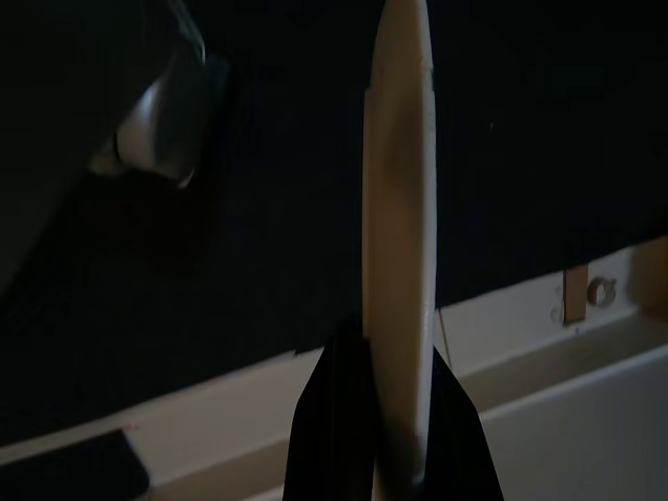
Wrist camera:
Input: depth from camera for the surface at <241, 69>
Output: 51.9 cm.
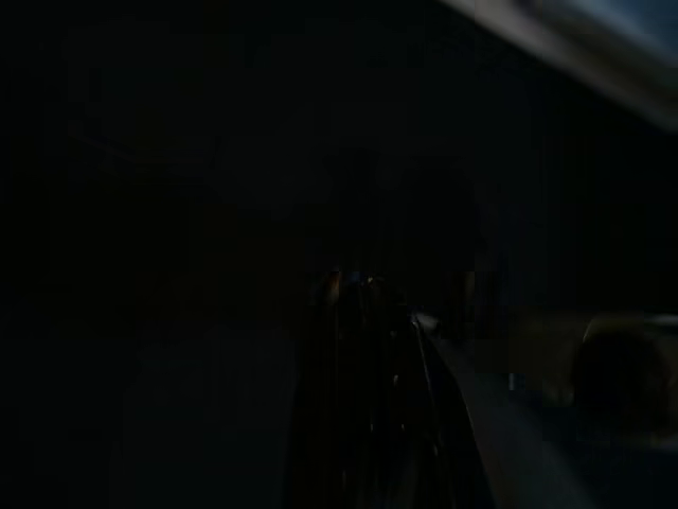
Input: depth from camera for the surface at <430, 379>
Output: 7.7 cm.
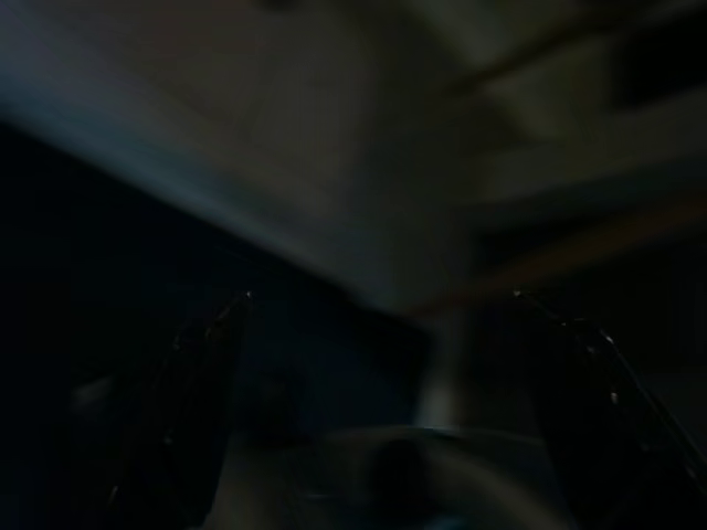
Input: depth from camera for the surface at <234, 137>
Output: 82.1 cm.
